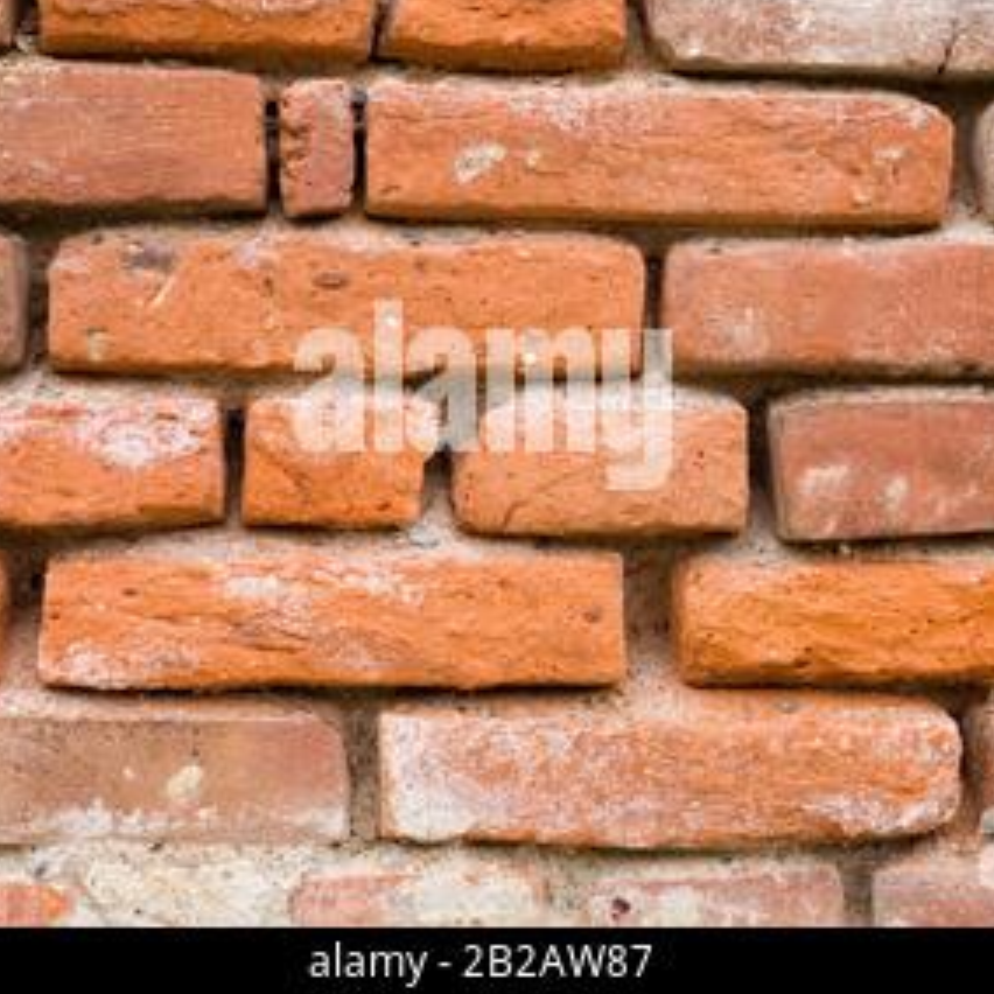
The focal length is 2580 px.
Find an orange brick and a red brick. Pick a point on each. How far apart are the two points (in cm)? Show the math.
Orange brick: at (656, 152), depth ≈ 108.9 cm
Red brick: at (323, 288), depth ≈ 108.2 cm
Offset across the image ≈ 15.1 cm
Depth offset = 108.9 − 108.2 = 0.7 cm
Distance = √(offset across the image² + depth offset²) = √(15.1² + 0.7²) = 15.1 cm
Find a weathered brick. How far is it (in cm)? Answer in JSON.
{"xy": [936, 5], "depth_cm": 110.2}
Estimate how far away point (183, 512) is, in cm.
108.2
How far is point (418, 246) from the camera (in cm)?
108.7
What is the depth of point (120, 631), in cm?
108.0
